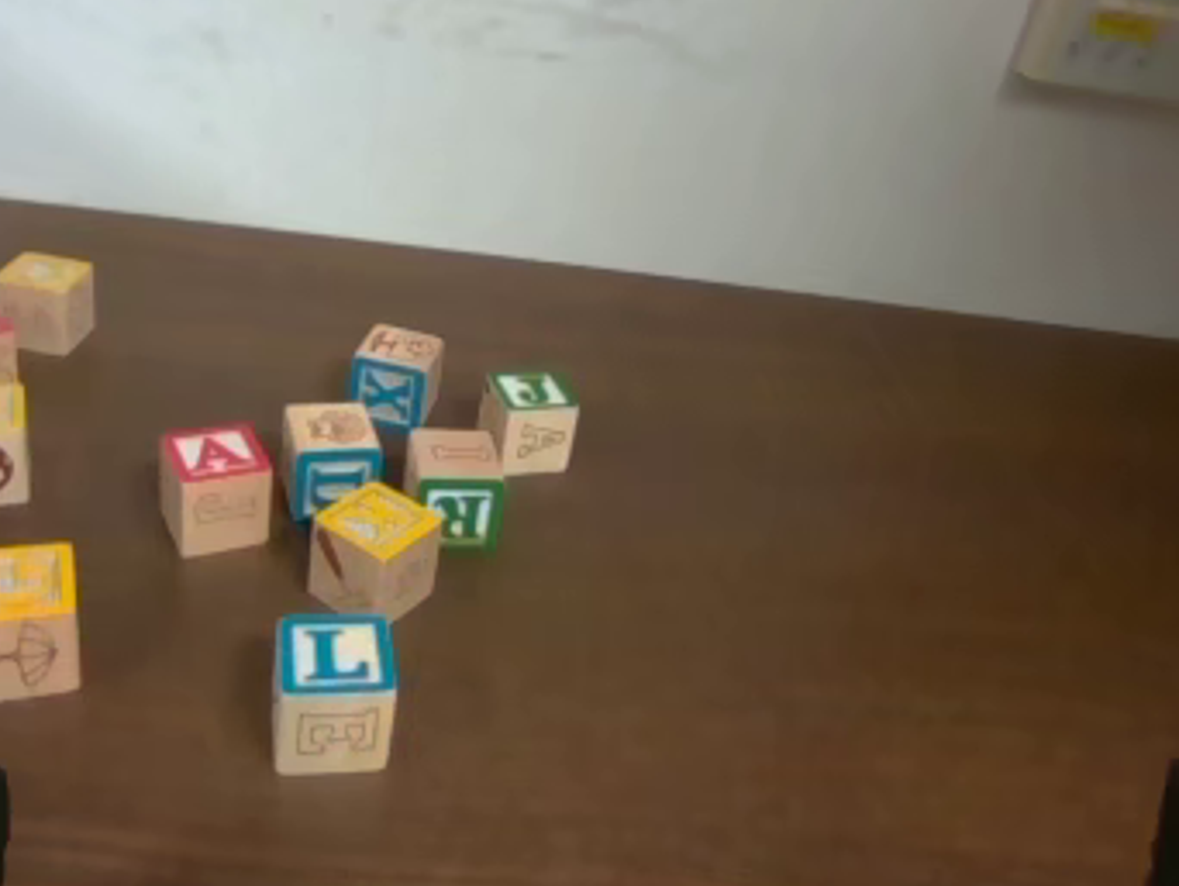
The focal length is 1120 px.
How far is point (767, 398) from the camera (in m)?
0.542
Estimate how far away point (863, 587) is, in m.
0.417
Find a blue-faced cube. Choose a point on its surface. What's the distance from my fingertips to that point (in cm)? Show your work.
Where the fingertips would meet: at (518, 793), depth: about 9.5 cm
Blue-faced cube: at (398, 356), depth: about 45.1 cm
Forward = object depth - fingertip depth = 45.1 - 9.5 = 35.6 cm
Right of the fingertips: about -4.9 cm
Down from the fingertips: about -4.5 cm
Distance = sqrt(forward^2 + right^2 + down^2) = sqrt(35.6^2 + (-4.9)^2 + (-4.5)^2) = 36.2 cm
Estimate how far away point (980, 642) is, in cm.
40.0
